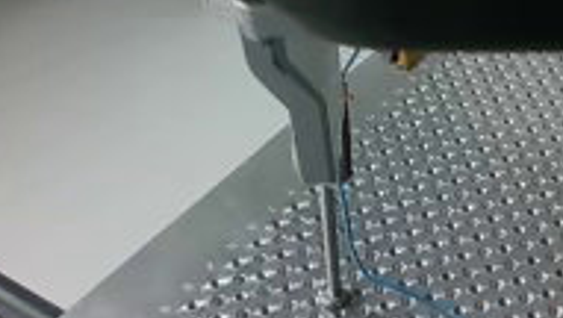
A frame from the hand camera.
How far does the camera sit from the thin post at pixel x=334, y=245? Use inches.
20.6

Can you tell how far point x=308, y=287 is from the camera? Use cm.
56.7

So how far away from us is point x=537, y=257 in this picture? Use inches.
22.1

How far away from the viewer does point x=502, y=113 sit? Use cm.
67.4

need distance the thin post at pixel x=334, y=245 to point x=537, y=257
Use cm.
13.9

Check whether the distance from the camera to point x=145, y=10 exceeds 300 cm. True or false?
false

